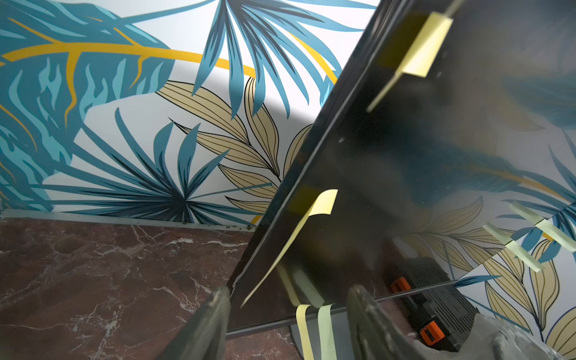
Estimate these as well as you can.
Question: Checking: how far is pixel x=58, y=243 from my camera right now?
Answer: Approximately 35.8 centimetres.

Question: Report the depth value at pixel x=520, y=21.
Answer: Approximately 8.9 centimetres.

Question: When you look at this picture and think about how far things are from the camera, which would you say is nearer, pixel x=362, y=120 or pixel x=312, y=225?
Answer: Pixel x=362, y=120.

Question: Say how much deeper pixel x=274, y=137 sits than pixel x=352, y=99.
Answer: Approximately 41.2 centimetres.

